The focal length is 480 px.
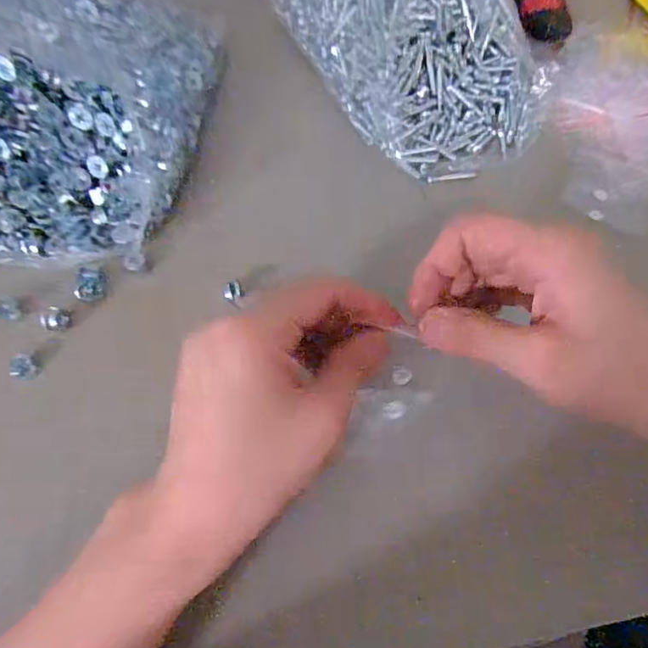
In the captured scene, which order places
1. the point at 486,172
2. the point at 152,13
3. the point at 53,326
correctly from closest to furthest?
the point at 53,326 → the point at 486,172 → the point at 152,13

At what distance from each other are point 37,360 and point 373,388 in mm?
213

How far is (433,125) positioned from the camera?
388 millimetres

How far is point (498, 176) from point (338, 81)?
5.65 inches

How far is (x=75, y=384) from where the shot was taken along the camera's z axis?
1.087 ft

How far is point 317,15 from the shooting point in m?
0.413

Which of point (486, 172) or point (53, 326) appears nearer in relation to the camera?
point (53, 326)

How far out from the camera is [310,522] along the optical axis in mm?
248

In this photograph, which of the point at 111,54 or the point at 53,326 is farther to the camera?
the point at 111,54

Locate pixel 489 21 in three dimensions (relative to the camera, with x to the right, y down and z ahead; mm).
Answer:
(135, -231, 393)

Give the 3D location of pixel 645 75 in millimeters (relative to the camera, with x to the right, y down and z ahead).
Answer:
(265, -198, 382)

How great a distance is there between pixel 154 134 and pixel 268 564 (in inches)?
11.37

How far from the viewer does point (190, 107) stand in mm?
396

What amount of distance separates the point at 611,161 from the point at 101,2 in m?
0.387

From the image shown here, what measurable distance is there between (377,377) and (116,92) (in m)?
0.270

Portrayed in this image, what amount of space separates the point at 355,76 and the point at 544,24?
19.4 centimetres

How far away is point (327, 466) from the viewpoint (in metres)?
0.256

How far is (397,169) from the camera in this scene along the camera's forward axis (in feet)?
1.209

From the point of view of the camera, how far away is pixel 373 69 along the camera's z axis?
1.287ft

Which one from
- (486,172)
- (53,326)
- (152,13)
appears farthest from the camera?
(152,13)

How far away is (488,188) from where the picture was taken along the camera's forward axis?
0.354m

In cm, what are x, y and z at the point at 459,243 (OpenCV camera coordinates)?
(6.3, -3.4, 21.4)
